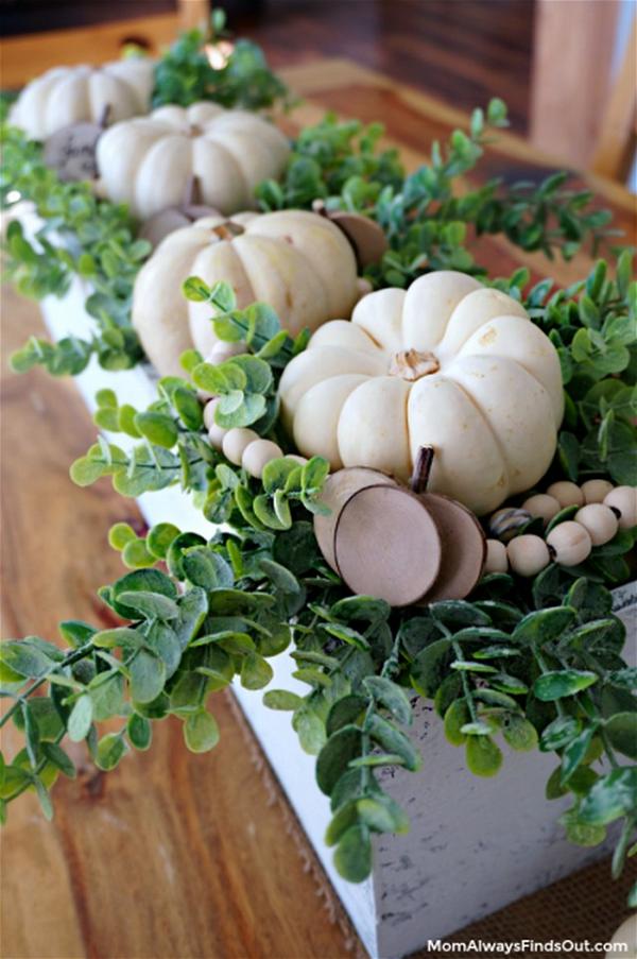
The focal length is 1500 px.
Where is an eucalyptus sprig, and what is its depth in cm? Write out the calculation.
Position in the image: (432, 198)
Edge pixels: (260, 185), (614, 233)
Size in pixels = √((614 - 260)² + (233 - 185)²) = 357 px
Real size ≈ 15.6 cm
Depth = focal length × real size / size in pixels = 1500 × 15.6 / 357 = 65.5 cm
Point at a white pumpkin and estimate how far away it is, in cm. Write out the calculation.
Position in the image: (431, 390)
Edge pixels: (285, 373), (561, 403)
Size in pixels = √((561 - 285)² + (403 - 373)²) = 278 px
Real size ≈ 8.4 cm
Depth = focal length × real size / size in pixels = 1500 × 8.4 / 278 = 45.3 cm
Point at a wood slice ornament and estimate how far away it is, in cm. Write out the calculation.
Position in the image: (399, 536)
Edge pixels: (323, 500), (480, 572)
Size in pixels = √((480 - 323)² + (572 - 500)²) = 173 px
Real size ≈ 4.8 cm
Depth = focal length × real size / size in pixels = 1500 × 4.8 / 173 = 41.6 cm
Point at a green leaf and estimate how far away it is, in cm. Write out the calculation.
Position in the image: (337, 756)
Edge pixels: (320, 788), (354, 725)
Size in pixels = √((354 - 320)² + (788 - 725)²) = 72 px
Real size ≈ 1.8 cm
Depth = focal length × real size / size in pixels = 1500 × 1.8 / 72 = 37.5 cm
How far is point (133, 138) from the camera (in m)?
0.673
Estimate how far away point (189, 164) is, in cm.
66.0
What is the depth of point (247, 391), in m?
0.452
